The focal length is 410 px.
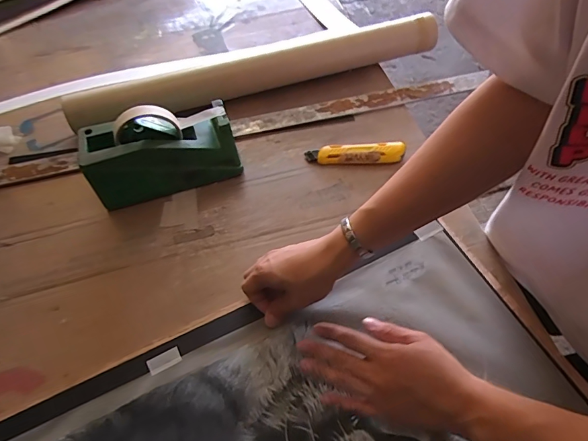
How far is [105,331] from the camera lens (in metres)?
0.491

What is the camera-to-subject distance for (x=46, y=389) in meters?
0.459

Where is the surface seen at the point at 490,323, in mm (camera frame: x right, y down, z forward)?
(224, 117, 471)

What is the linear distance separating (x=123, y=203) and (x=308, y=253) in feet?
0.991

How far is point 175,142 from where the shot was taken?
0.550m

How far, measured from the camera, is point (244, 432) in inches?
16.52

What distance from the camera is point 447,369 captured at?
0.387 metres

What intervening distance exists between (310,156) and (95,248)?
33.0 cm

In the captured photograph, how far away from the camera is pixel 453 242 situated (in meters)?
0.534

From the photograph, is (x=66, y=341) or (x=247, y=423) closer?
(x=247, y=423)

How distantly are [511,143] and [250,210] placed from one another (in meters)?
0.336

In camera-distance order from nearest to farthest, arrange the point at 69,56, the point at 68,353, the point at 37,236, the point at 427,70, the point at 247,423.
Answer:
the point at 247,423 → the point at 68,353 → the point at 37,236 → the point at 69,56 → the point at 427,70

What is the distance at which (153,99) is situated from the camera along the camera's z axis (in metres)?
0.665

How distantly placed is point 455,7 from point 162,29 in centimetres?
67.4

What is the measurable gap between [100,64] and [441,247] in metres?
0.723

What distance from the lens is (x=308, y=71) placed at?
72.0cm

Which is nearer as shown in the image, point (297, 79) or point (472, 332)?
point (472, 332)

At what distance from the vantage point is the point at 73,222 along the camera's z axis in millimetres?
580

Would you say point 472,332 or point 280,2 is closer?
point 472,332

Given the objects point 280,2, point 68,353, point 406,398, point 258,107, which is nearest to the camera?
point 406,398

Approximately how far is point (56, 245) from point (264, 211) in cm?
28.5

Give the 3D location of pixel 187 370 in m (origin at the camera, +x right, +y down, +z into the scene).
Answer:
(-0.118, 0.166, 0.455)

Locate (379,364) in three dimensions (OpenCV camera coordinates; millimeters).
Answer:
(83, 140, 403)
